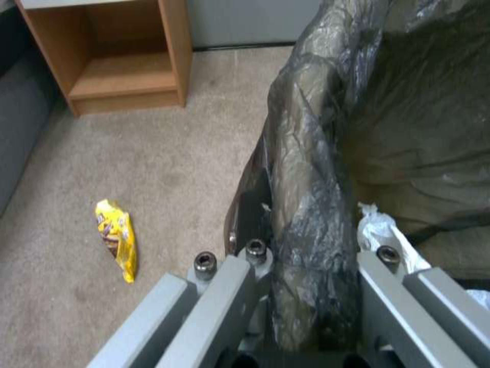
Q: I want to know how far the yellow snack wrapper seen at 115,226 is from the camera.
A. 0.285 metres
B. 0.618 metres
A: B. 0.618 metres
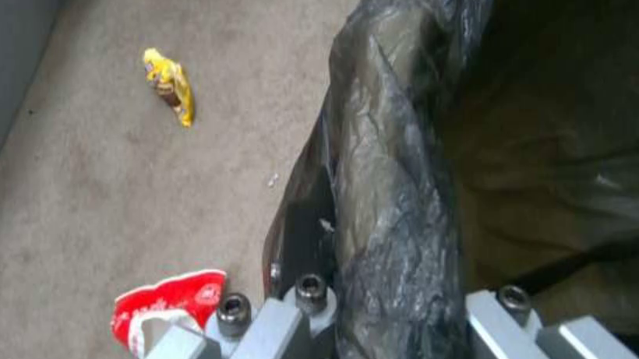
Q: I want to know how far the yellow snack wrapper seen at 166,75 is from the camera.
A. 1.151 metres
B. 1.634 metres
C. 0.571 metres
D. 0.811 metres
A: D. 0.811 metres
